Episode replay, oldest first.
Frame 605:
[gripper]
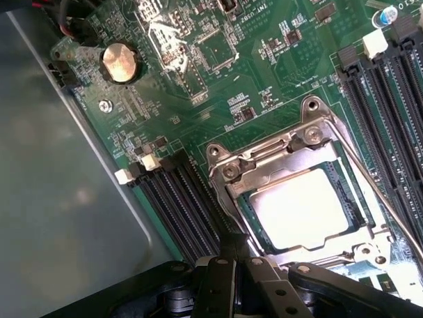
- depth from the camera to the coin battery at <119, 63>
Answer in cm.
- 14 centimetres.
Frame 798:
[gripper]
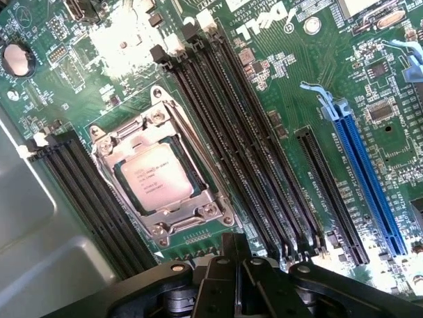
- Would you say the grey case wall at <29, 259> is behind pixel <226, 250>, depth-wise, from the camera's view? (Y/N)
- Y.
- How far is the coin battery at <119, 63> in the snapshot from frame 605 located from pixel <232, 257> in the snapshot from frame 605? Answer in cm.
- 11 centimetres.
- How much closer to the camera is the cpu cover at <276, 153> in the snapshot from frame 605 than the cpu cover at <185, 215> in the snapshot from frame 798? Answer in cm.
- 5 centimetres.
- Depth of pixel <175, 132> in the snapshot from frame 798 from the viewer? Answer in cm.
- 17 centimetres.
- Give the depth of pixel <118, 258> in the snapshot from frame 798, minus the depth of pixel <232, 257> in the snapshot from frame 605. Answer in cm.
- 10 centimetres.
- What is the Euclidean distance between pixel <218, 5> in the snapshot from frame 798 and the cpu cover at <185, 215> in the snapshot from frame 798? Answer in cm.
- 13 centimetres.
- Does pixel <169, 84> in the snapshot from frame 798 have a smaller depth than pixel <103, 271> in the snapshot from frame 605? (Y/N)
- N.
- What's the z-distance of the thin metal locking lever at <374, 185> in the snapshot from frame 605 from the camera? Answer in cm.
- 14 centimetres.
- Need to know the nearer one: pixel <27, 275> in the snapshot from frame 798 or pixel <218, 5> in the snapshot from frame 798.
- Pixel <218, 5> in the snapshot from frame 798.
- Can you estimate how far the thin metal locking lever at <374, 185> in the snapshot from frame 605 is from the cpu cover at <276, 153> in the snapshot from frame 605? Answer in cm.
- 5 centimetres.
